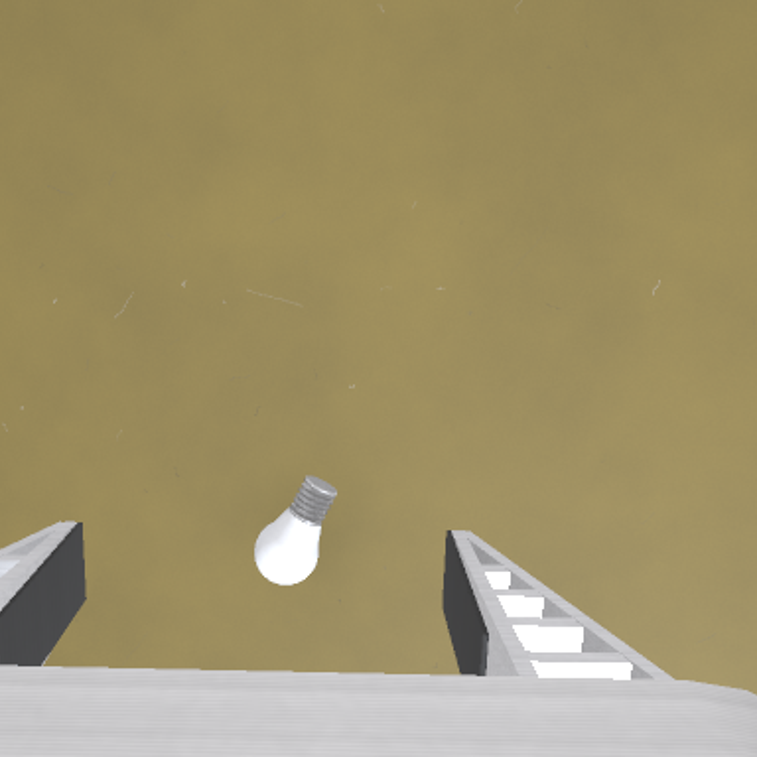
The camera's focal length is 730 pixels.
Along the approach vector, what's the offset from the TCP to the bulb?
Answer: 11.2 centimetres
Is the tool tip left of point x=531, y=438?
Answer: yep
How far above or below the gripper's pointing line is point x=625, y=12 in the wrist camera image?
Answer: 11.4 centimetres up
